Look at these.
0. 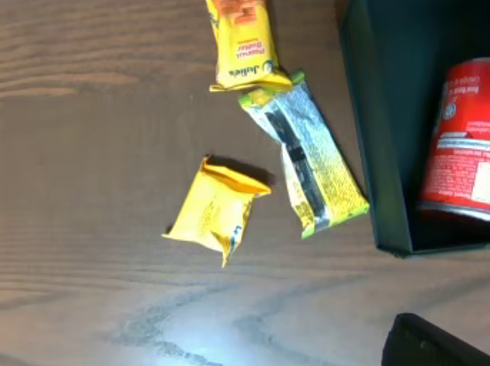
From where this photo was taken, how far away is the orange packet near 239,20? 36.7 cm.
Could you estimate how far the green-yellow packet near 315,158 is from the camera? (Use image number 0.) 35.9 cm.
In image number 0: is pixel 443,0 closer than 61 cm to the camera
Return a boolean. True
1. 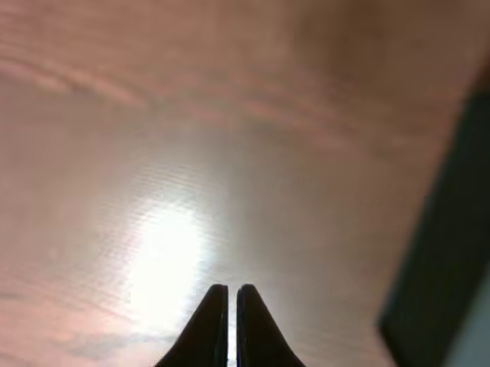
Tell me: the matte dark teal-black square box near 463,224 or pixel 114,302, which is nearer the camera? The matte dark teal-black square box near 463,224.
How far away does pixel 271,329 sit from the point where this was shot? 6.7 cm.
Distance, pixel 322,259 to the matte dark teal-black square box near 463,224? 9.4 cm.
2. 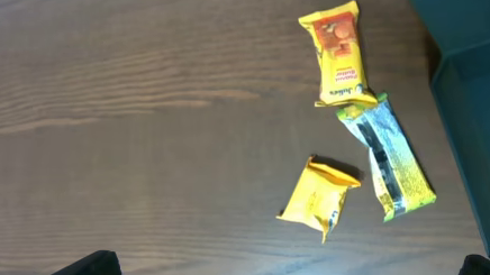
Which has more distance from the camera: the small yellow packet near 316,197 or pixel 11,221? Pixel 11,221.
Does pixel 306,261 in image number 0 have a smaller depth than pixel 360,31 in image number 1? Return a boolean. False
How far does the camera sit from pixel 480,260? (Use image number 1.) 16.5 cm.
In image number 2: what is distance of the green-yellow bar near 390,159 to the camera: 34.0 cm.
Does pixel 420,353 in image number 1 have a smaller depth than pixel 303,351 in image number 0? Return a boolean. True
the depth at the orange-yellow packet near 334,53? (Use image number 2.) 37.3 cm.
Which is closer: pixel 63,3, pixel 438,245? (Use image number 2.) Pixel 438,245.
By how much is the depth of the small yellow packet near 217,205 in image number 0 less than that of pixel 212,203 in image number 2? 6.3 cm.
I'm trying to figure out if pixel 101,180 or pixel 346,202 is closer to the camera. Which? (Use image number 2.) Pixel 346,202.
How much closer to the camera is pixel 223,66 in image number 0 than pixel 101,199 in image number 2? 10.7 cm.
